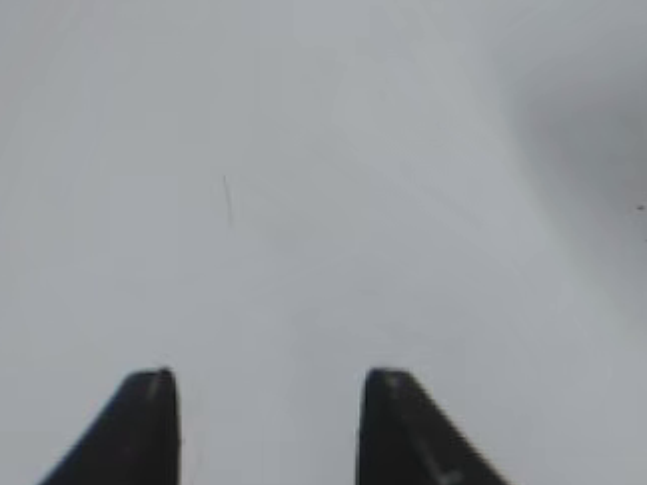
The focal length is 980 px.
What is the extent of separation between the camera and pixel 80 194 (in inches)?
19.10

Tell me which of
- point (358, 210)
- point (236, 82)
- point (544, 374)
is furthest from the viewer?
point (236, 82)

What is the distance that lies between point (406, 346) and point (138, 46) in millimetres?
253

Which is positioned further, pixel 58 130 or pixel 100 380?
pixel 58 130

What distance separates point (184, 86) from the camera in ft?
1.755

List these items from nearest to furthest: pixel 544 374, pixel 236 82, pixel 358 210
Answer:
1. pixel 544 374
2. pixel 358 210
3. pixel 236 82

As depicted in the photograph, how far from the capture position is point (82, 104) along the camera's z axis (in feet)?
1.737

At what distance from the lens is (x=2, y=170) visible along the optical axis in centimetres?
49.8

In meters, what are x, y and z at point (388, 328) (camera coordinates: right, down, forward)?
(0.027, 0.036, 0.426)

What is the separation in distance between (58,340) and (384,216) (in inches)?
6.29

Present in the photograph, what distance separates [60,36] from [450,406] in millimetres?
326

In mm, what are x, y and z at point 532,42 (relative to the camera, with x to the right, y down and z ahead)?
(114, -110, 544)

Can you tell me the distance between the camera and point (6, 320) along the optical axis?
0.436 metres

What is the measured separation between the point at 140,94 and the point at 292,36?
3.73 inches

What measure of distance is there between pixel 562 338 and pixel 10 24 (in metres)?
0.372

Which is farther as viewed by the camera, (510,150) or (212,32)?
(212,32)

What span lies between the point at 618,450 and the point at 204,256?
0.192 m

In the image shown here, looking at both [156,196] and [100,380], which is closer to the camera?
[100,380]

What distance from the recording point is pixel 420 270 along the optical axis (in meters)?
0.445

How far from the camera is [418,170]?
485mm

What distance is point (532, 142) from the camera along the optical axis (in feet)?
1.622

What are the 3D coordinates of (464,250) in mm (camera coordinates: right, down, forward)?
(63, 3, 452)

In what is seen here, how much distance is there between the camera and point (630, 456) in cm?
38.6
